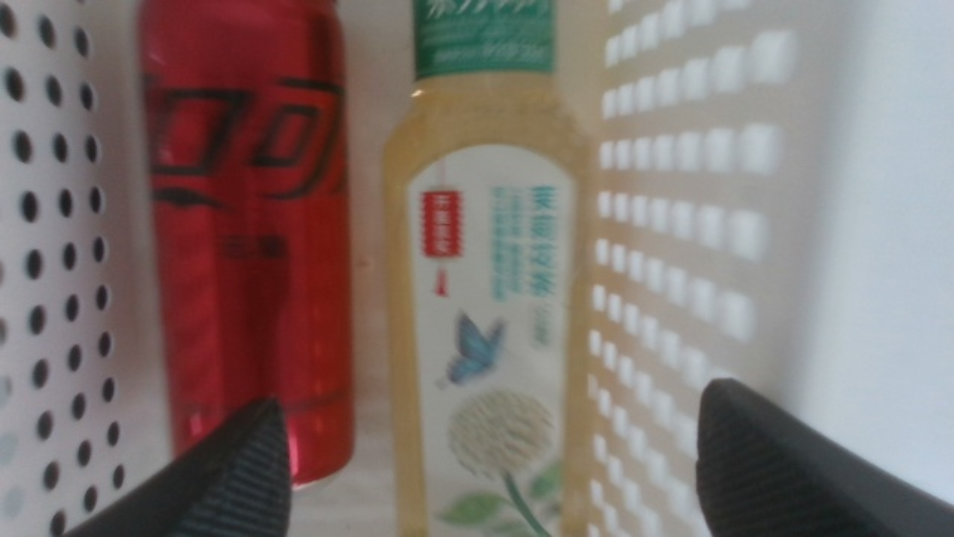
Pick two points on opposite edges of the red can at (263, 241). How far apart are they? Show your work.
True size ~ 5.1 cm
Edges: (157, 247), (349, 237)
Size in the image = sqrt((349 - 157)**2 + (247 - 237)**2) = 192 px
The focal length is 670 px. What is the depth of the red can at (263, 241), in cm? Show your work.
Depth = focal length * true size / size in the image = 670 * 5.1 / 192 = 17.8 cm
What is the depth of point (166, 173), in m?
0.17
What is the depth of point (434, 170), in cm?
18.8
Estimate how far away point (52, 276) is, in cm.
20.1
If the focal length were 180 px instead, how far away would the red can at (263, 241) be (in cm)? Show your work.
Depth = focal length * true size / size in the image = 180 * 5.1 / 192 = 4.8 cm
